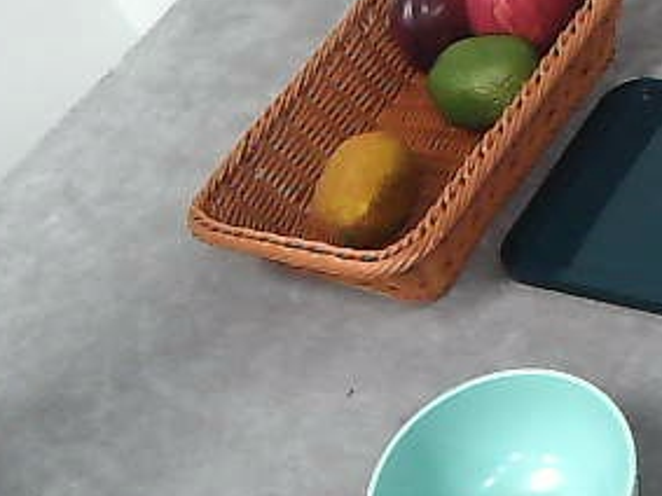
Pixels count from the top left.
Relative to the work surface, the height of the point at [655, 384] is 0.0 cm.
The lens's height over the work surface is 40.2 cm.
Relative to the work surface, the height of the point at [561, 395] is 4.3 cm.
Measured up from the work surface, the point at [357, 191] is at 4.9 cm.
